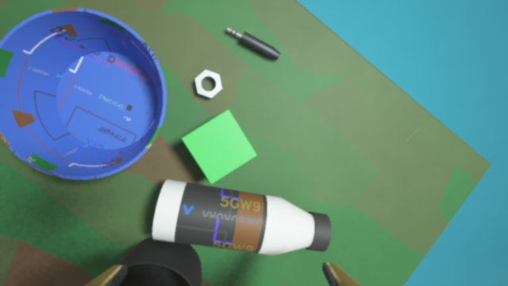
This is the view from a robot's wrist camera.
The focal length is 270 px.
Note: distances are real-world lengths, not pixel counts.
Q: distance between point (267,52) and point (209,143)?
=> 9 centimeters
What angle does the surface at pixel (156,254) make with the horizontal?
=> 88°
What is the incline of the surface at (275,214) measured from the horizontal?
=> 40°
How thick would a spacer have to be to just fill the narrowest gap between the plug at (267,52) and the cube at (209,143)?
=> 5 centimeters
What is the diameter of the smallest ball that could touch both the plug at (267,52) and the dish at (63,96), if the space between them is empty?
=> 7 centimeters
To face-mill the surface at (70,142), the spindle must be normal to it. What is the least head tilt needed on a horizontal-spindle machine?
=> 19°
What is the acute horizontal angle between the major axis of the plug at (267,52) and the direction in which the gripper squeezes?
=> 26°
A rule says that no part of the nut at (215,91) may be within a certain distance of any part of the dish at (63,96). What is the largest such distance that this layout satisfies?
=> 3 centimeters
